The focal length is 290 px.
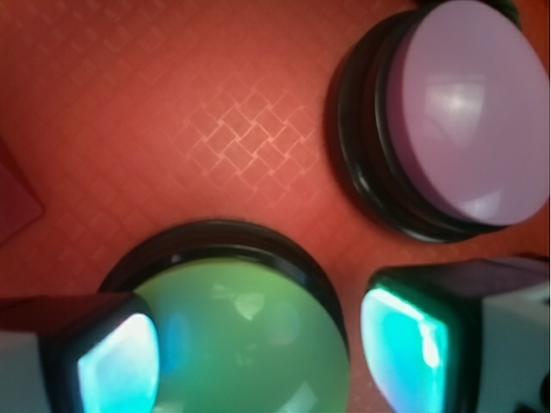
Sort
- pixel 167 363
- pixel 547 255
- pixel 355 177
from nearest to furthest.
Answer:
pixel 167 363 → pixel 355 177 → pixel 547 255

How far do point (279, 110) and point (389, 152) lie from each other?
40 mm

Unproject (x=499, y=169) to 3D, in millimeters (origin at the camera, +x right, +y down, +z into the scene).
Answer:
(68, -12, 76)

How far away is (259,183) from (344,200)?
0.032m

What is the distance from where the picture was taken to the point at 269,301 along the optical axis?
2.75 inches

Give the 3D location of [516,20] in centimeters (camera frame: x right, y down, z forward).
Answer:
(11.1, -8.3, 10.5)

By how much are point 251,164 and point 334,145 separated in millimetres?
31

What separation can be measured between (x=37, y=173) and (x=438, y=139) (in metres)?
0.119

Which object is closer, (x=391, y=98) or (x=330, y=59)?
(x=391, y=98)

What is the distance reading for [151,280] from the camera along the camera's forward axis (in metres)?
0.067

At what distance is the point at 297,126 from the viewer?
0.323 ft

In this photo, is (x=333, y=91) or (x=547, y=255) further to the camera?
(x=547, y=255)

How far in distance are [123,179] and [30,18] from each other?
61 millimetres

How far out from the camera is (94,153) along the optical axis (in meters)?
0.088

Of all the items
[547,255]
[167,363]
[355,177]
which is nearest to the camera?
[167,363]

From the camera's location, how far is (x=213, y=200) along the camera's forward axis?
96 millimetres

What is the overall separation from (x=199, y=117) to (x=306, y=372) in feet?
0.269

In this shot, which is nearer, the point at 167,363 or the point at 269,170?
the point at 167,363

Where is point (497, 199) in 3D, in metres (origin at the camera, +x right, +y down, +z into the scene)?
(0.068, -0.003, 0.077)

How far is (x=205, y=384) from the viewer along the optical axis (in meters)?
0.069

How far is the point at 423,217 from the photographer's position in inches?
3.34

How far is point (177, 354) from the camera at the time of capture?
6.8 cm

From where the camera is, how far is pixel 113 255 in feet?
0.301
